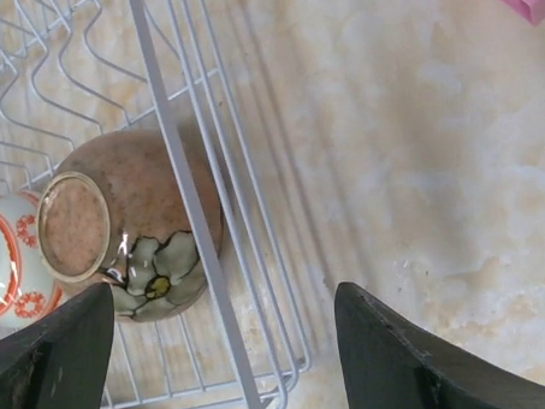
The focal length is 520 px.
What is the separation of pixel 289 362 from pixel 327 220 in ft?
0.31

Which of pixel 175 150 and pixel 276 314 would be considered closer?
pixel 175 150

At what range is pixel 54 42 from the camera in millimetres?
444

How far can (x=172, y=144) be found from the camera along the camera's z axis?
0.24 meters

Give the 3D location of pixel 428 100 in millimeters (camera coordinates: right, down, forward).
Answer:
(86, -57, 294)

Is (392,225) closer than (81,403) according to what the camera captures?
No

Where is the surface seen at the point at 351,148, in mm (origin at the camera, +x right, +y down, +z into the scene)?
(47, -33, 315)

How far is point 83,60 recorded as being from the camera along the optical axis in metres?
0.43

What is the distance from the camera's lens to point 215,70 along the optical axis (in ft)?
1.19

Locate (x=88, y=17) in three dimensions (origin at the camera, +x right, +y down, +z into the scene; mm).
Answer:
(-153, -155, 425)

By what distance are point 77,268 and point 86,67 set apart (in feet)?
0.66

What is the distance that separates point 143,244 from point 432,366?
224 mm

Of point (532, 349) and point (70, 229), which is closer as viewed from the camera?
point (532, 349)

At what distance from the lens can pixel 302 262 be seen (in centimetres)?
33.0

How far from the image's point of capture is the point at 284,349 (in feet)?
1.10

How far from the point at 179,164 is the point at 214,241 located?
8.9 centimetres

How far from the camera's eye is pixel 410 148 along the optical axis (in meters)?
0.30

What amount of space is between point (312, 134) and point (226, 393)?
186 mm

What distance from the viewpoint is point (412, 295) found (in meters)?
0.30

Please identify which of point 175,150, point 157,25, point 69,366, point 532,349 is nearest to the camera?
point 69,366

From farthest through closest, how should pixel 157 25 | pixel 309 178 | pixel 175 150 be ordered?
pixel 157 25 → pixel 309 178 → pixel 175 150

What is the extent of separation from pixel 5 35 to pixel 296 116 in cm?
32.2

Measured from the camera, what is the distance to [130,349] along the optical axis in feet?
1.31
